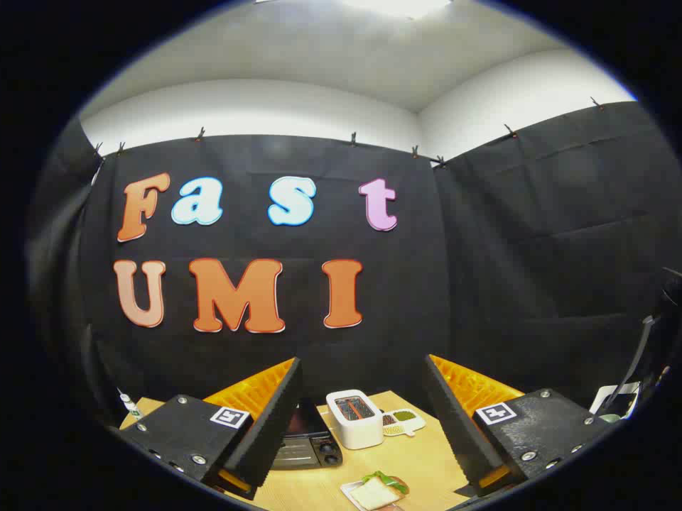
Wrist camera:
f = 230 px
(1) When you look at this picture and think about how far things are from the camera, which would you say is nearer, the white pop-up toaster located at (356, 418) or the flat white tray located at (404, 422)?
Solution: That's the white pop-up toaster.
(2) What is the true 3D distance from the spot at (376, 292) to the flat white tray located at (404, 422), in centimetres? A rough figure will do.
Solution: Best guess: 57 cm.
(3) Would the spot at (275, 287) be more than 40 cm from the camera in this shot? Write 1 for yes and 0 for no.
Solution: 1
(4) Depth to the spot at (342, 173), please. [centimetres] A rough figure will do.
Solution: Approximately 94 cm.
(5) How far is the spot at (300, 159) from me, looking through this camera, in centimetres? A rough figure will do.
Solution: Its depth is about 89 cm.
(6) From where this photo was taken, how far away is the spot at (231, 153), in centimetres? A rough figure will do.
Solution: 80 cm from the camera.
